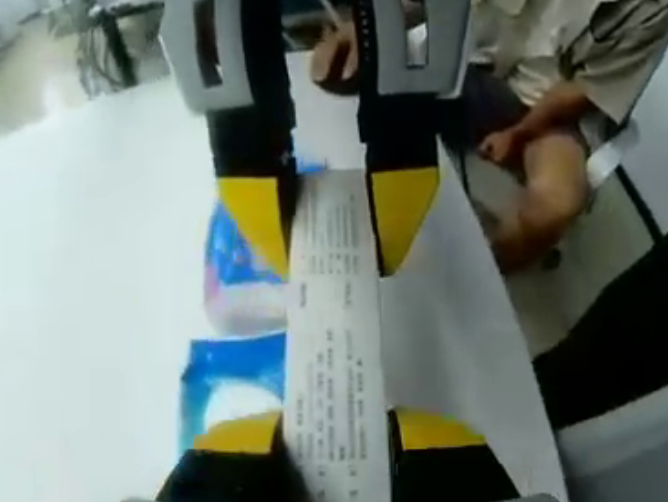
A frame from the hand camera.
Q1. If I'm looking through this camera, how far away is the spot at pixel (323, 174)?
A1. about 141 millimeters

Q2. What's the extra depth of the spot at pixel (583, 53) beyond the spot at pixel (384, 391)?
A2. about 444 millimeters

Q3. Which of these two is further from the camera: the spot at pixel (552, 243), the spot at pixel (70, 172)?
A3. the spot at pixel (552, 243)

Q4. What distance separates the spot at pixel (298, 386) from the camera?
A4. about 103 millimeters

